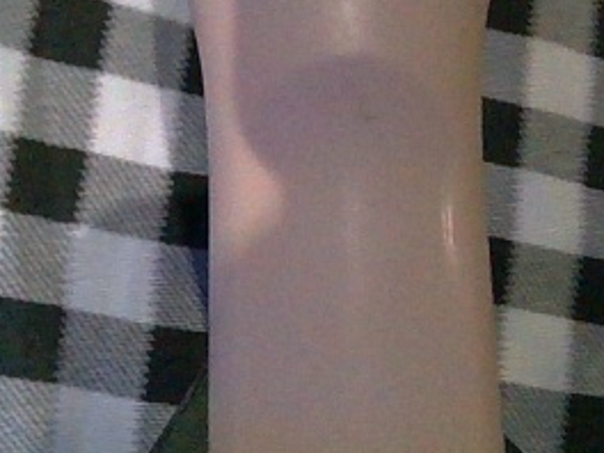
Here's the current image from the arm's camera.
Question: If you measured straight from the surface at 250,326 to the surface at 159,156 with a ruler, what would you get? Measure in mm. Digits only.
Answer: 53

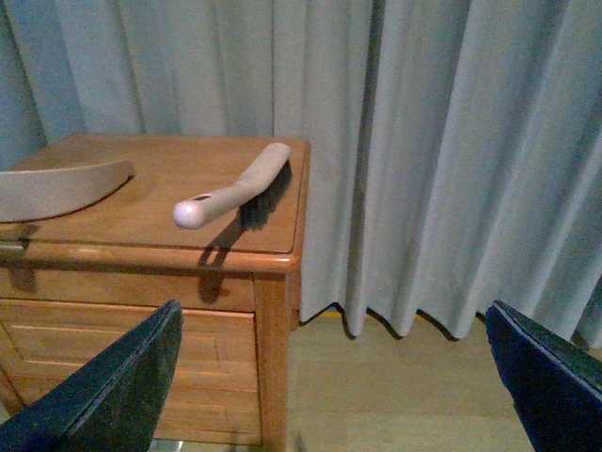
Question: If you measured straight from the surface at 435,354 to the surface at 585,53 with a ruler, what would you get? Measure in mm. Digits only.
Answer: 737

